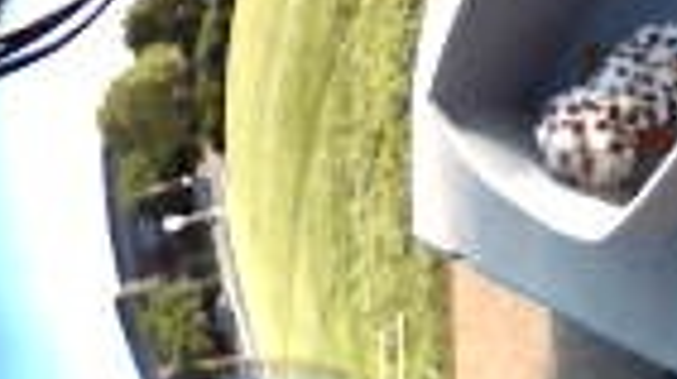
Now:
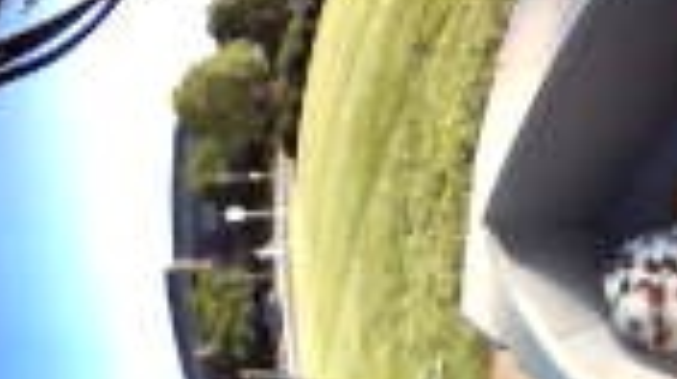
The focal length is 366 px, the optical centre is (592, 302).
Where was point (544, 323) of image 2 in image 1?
[488, 168]
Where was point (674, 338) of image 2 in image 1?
[598, 165]
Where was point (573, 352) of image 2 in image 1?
[515, 187]
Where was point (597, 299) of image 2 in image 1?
[530, 147]
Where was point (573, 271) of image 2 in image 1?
[508, 125]
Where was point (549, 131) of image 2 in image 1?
[479, 18]
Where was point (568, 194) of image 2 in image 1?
[499, 76]
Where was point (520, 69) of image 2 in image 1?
out of view
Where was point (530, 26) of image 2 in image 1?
out of view
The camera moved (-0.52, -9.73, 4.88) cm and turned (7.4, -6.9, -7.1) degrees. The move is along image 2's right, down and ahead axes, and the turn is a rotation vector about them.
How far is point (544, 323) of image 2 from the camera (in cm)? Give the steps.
In image 1: (488, 168)
Lens distortion: too large to triangulate
Estimated depth ≈ 25.7 cm
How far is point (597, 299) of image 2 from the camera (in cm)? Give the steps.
In image 1: (530, 147)
Lens distortion: too large to triangulate
Estimated depth ≈ 29.7 cm
